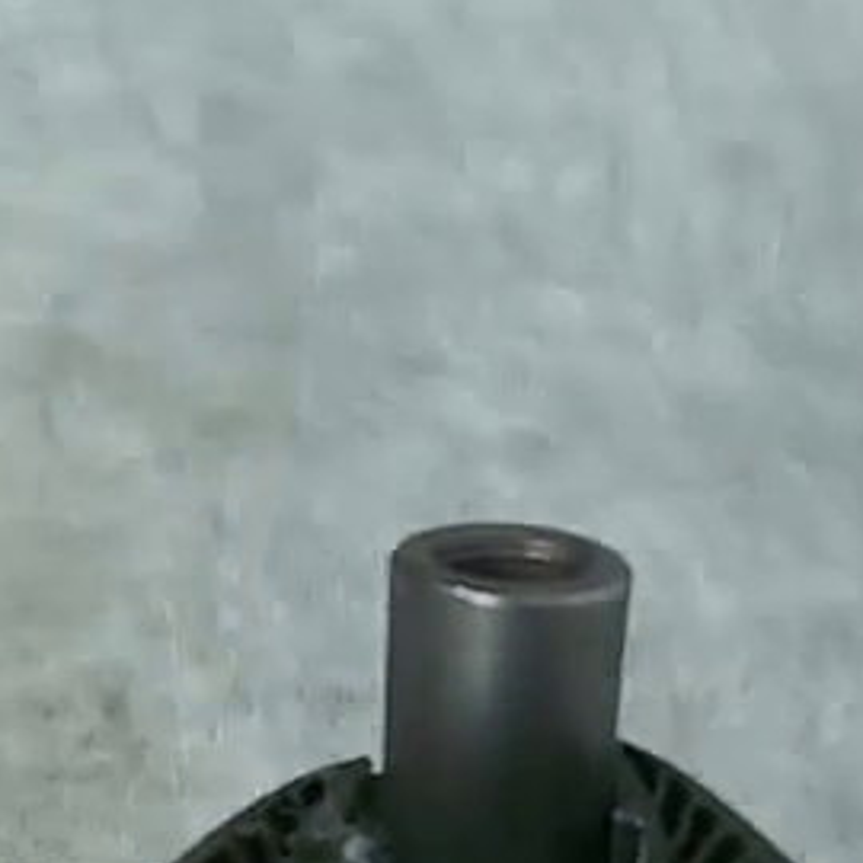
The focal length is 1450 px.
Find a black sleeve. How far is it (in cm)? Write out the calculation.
Location: (506, 672)
Edge pixels: (381, 761), (611, 775)
Size in the image = sqrt((611 - 381)**2 + (775 - 761)**2) = 230 px
True size ~ 1.9 cm
Distance = focal length * true size / size in the image = 1450 * 1.9 / 230 = 12.0 cm
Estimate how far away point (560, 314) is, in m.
0.265
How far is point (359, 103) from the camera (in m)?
0.267
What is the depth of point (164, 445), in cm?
25.9
